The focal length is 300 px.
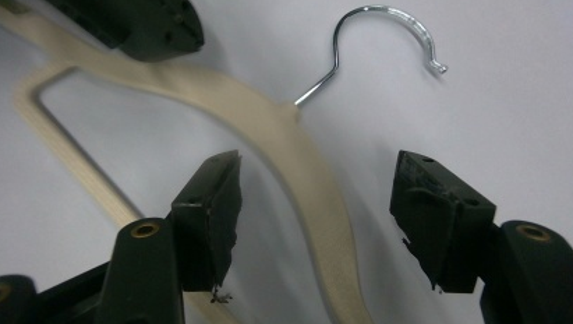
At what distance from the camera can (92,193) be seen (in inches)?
4.23

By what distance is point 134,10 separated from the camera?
0.091 meters

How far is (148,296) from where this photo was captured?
4.9cm

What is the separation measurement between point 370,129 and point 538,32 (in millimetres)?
123

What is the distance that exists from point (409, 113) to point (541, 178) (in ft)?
0.211

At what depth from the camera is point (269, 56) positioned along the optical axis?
5.40 inches

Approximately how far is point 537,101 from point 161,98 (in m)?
0.177

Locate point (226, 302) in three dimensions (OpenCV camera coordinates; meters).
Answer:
(-0.020, 0.047, 0.102)

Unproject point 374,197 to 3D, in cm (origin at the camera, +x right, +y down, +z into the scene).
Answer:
(3.5, 1.4, 12.0)

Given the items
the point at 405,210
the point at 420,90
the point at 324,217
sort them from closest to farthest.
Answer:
the point at 405,210 → the point at 324,217 → the point at 420,90

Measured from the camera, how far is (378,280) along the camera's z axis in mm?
109

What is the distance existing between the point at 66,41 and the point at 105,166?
57 millimetres

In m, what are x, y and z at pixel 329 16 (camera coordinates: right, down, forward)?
(0.022, -0.073, 0.150)

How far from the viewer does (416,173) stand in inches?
3.41

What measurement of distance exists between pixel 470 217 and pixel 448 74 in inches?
4.08

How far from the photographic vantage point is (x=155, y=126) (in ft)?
0.390

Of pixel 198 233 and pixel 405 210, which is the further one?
pixel 405 210

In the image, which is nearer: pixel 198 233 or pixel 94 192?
pixel 198 233

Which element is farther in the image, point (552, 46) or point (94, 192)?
point (552, 46)

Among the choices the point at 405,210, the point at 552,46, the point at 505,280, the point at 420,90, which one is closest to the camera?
the point at 505,280

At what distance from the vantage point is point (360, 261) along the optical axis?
0.363 ft

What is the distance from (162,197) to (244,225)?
0.032m

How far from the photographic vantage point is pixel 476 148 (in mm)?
134
